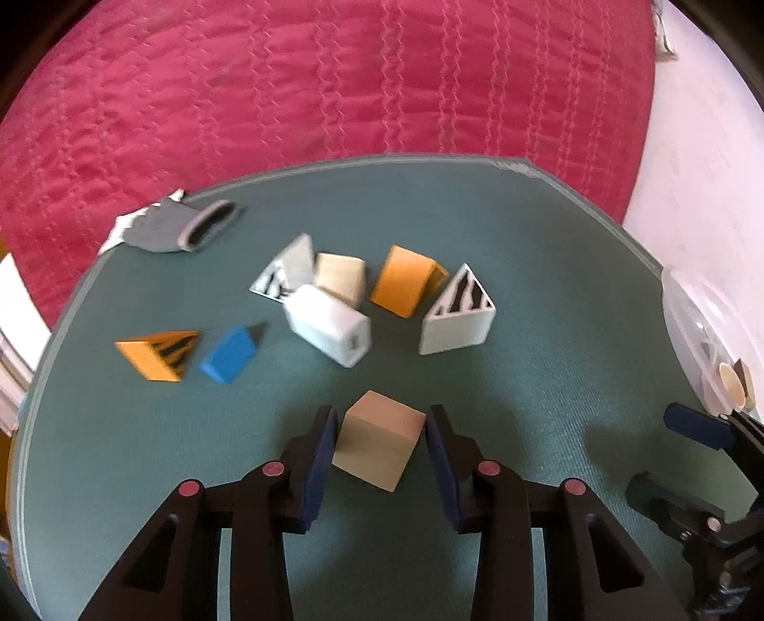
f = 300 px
If the picture stays fixed, which way must the frame move to put the blue block at column 224, row 363 in the centre, right or left?
(A) right
(B) left
(B) left
If the image were mirrored left-to-right, which side would the pale wooden cube at column 380, row 430 be on relative to the blue block at column 224, row 363, right or left?
(A) left
(B) right
(A) left
